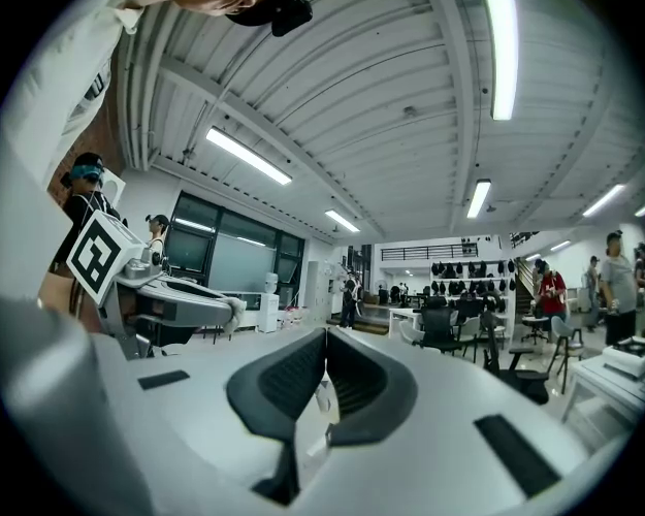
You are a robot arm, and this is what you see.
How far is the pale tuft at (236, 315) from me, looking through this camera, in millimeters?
about 166 millimeters
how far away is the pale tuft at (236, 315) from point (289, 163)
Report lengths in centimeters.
about 241.5 centimeters
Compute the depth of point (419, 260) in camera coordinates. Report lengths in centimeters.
about 481.3 centimeters
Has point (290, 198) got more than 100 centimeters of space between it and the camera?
yes
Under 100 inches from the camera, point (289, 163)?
yes
